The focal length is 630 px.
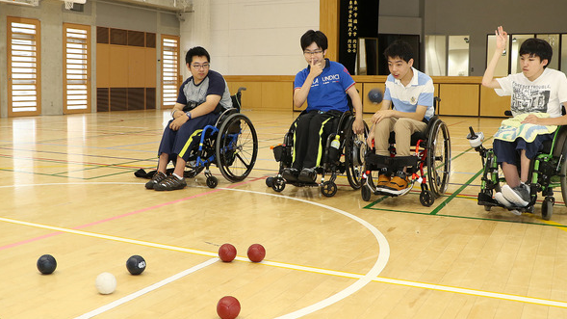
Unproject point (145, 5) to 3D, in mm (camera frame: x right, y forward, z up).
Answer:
(-3552, 16238, 3975)

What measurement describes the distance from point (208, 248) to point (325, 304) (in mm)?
895

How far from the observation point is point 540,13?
15839 millimetres

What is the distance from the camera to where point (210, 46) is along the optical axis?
1751cm

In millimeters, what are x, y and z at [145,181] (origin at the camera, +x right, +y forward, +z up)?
(-1070, 4885, -172)

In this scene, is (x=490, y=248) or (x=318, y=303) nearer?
(x=318, y=303)

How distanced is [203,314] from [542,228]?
211 cm

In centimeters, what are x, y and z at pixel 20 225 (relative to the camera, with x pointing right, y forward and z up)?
(-140, 335, -35)

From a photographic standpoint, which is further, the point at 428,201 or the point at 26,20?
the point at 26,20

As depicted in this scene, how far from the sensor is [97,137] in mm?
8684

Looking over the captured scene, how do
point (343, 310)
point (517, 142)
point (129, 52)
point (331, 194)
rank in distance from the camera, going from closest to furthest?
point (343, 310)
point (517, 142)
point (331, 194)
point (129, 52)

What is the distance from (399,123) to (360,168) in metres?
0.78

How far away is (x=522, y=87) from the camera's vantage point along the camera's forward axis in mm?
3712

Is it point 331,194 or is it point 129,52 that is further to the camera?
point 129,52

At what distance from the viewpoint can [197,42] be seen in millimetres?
17470

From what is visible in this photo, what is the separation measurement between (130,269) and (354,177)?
90.5 inches

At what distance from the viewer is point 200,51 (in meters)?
4.76

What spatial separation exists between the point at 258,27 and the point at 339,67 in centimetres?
1266

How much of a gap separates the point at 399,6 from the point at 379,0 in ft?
1.88

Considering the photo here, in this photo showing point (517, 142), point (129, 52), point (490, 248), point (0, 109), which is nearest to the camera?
point (490, 248)

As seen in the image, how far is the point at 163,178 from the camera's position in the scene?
4.54m

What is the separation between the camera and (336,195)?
174 inches

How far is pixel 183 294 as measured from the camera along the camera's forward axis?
2288 mm
